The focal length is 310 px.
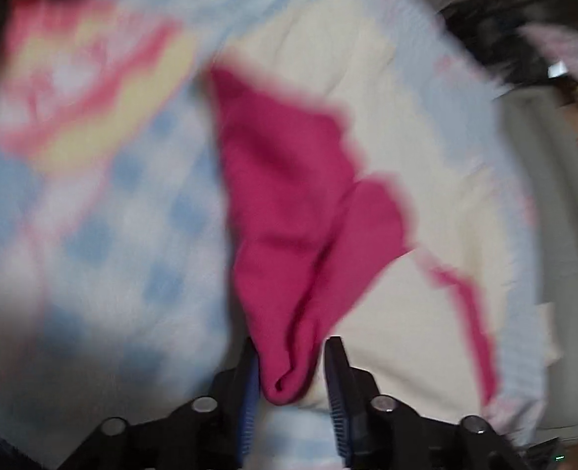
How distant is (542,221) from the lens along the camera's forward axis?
29.13 inches

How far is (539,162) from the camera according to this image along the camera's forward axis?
0.847 metres

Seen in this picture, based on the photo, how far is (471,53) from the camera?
4.634 feet

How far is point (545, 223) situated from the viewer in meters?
0.732

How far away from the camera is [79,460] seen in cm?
4.1
